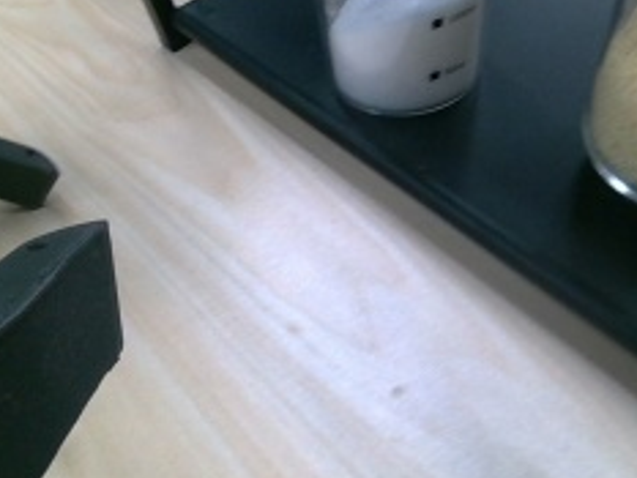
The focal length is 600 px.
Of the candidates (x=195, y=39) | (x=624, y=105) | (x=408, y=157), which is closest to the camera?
(x=624, y=105)

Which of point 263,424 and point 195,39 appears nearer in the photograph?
point 263,424

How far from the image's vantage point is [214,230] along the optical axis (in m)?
0.190

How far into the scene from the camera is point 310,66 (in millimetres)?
210

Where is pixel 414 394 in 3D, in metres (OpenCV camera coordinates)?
(0.024, 0.039, 0.151)

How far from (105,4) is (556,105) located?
0.210m

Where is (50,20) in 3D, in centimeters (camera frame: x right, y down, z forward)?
(-12.5, -10.2, 27.5)

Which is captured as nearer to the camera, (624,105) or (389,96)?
(624,105)

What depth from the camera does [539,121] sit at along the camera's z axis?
183mm

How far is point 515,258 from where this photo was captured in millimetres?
156

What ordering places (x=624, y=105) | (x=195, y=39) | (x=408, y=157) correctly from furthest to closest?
(x=195, y=39) > (x=408, y=157) > (x=624, y=105)

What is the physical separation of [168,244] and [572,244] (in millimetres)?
120

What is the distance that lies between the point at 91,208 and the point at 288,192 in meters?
0.067

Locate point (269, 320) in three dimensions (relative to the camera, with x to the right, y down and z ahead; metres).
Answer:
(-0.014, 0.023, 0.169)

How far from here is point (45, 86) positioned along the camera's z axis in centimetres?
24.6

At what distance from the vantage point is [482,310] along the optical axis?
16.1cm

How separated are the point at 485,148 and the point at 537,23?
6.6cm

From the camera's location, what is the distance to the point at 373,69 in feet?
0.582

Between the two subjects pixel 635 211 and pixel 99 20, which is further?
pixel 99 20

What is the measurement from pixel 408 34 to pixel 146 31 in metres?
0.142

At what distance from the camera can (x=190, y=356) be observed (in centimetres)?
16.6

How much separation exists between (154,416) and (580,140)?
0.145 meters

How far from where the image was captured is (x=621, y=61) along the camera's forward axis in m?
0.135
